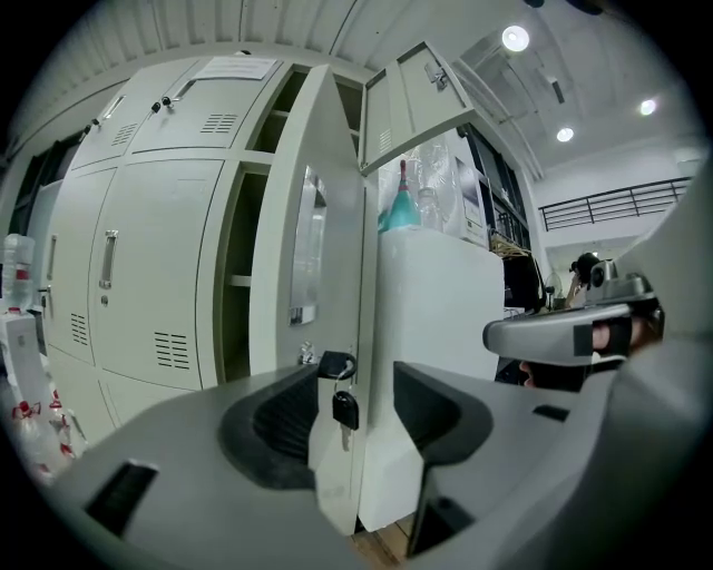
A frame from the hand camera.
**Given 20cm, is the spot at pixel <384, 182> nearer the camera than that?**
No.

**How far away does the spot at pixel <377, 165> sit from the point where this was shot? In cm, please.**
About 30.6cm.

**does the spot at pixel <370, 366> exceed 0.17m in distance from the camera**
Yes.

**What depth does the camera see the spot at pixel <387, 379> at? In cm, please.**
About 32.4cm.

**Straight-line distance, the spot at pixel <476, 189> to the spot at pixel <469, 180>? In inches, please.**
About 4.9in.

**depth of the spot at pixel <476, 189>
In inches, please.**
About 54.5in.

